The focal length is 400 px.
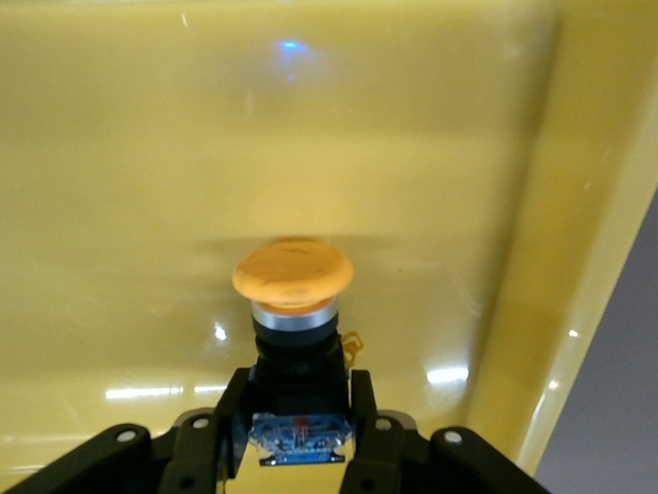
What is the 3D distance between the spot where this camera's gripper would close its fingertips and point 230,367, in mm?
40

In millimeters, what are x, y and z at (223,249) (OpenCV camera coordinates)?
(-41, 0, 150)

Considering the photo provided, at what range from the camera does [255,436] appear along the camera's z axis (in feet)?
0.45

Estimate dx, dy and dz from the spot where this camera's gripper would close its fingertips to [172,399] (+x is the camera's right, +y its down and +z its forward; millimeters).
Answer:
(-66, 13, 28)

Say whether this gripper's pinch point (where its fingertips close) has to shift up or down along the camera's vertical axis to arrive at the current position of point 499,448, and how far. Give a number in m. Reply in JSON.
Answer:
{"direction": "down", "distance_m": 0.037}

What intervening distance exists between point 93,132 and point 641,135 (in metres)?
0.16

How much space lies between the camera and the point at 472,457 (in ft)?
0.33

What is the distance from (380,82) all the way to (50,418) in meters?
0.22

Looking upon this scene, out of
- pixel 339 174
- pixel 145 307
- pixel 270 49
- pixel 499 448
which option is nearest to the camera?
pixel 270 49

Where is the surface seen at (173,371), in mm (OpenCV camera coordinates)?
(-72, 56, 181)

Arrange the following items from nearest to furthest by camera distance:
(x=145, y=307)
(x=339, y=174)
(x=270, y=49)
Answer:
(x=270, y=49) → (x=339, y=174) → (x=145, y=307)

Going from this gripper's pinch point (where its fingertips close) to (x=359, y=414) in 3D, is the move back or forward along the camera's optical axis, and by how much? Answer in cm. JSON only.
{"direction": "back", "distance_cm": 4.0}

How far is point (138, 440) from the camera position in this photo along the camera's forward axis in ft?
0.35

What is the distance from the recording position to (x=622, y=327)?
0.598ft

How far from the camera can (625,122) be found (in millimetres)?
108

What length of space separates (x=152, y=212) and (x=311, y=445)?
0.10 m

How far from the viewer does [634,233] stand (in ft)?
0.40

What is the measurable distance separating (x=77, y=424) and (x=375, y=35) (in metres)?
0.22

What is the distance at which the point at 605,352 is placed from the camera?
19.0 centimetres

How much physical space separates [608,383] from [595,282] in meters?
0.10

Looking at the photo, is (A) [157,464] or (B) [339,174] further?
(B) [339,174]

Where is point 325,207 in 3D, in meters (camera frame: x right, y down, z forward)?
(-0.002, -0.015, 0.143)

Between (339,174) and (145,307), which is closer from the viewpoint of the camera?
(339,174)

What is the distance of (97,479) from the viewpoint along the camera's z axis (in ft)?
0.31

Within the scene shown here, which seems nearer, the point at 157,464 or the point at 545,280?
the point at 157,464

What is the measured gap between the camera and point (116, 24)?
11.1 cm

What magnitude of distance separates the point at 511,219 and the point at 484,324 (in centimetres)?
5.2
